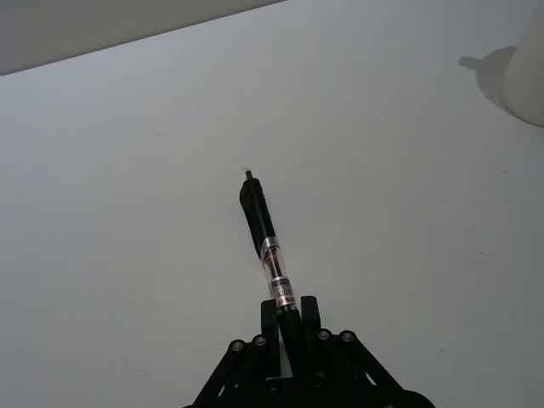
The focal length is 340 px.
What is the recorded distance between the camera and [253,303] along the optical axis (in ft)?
0.699

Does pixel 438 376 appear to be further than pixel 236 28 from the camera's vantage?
No

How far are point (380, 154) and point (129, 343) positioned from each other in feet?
0.737

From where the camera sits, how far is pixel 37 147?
0.271 meters

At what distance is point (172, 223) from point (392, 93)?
0.715ft

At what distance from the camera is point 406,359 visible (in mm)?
191

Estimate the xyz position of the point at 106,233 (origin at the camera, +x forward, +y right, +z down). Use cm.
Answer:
(24.1, -11.9, 2.0)

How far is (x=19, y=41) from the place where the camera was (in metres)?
0.311

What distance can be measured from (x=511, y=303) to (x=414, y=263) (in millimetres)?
62

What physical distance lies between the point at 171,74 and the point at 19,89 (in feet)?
0.447

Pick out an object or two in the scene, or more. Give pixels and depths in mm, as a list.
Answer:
- pen (265, 239): 213 mm

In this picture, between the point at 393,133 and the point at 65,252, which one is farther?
the point at 393,133

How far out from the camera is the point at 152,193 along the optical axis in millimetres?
255

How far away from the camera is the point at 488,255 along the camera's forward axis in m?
0.226

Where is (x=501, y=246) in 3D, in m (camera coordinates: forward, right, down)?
(0.229, 0.159, 0.028)

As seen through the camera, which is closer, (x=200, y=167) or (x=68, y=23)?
(x=200, y=167)

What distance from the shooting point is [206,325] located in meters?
0.209

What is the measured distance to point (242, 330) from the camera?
0.672 feet
